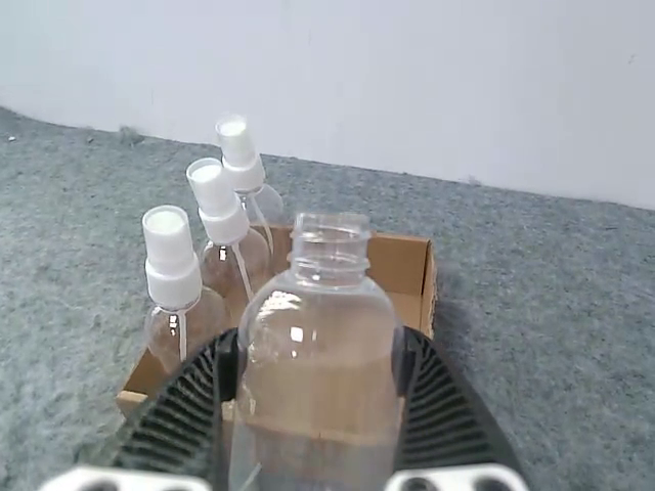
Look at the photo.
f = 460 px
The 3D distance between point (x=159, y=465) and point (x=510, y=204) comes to 42.8 cm.
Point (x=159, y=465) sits 7.7 cm from the camera.
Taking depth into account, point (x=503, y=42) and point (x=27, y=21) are 51.7 cm apart.
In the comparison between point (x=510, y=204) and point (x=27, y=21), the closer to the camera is point (x=510, y=204).
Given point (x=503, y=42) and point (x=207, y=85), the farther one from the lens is point (x=207, y=85).
